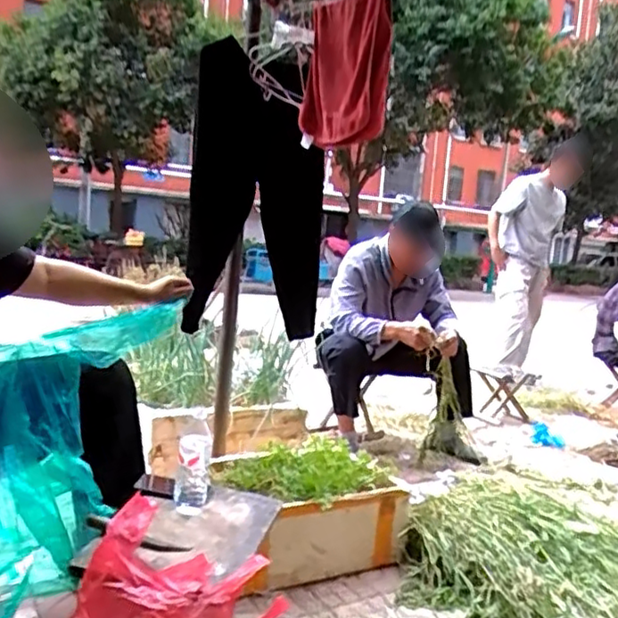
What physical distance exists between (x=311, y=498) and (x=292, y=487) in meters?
0.078

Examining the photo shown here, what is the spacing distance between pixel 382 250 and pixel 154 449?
4.144 feet

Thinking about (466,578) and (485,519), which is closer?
(466,578)

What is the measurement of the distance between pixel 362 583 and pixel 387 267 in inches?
55.16

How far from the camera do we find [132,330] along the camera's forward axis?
1.495 metres

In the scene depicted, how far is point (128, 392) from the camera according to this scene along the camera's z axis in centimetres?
161.8

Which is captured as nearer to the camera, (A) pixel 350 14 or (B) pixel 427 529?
(A) pixel 350 14

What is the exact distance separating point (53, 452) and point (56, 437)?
0.106 feet

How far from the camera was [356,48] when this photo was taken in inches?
60.93

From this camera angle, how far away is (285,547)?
1603mm

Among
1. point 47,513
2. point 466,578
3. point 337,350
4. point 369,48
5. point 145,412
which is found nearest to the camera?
point 47,513

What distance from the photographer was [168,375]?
231.3cm

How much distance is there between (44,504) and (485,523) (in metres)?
1.210

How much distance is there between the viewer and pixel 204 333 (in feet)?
8.615

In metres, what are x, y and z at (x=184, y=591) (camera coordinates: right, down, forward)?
(-0.208, 0.470, 1.067)

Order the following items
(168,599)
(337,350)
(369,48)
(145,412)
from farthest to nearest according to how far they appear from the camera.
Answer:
(337,350)
(145,412)
(369,48)
(168,599)

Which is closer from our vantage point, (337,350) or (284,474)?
(284,474)

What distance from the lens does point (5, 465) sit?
1.160 metres

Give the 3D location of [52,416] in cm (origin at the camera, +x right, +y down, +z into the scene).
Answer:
(-50.9, 21.2, 126.9)

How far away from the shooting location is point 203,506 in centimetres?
139.9

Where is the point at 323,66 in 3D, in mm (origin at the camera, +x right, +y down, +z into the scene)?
(36, -611, 1636)

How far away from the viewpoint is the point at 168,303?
5.700ft

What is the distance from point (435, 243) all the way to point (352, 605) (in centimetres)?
152.7
